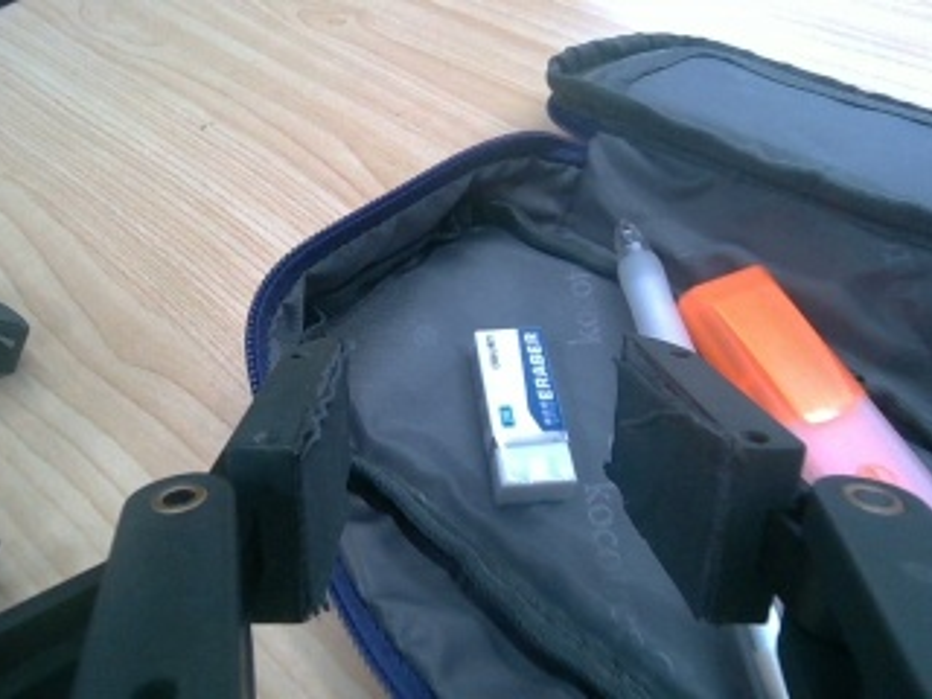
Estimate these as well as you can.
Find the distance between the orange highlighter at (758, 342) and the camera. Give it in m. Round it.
0.14 metres.

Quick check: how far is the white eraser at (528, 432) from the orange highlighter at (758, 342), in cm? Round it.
6 centimetres.

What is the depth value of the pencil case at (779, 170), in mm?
159 millimetres.

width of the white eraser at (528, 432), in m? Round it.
0.02 metres.

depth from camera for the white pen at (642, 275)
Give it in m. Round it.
0.16 metres.

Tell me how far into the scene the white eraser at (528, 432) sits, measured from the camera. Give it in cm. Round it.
15 centimetres.

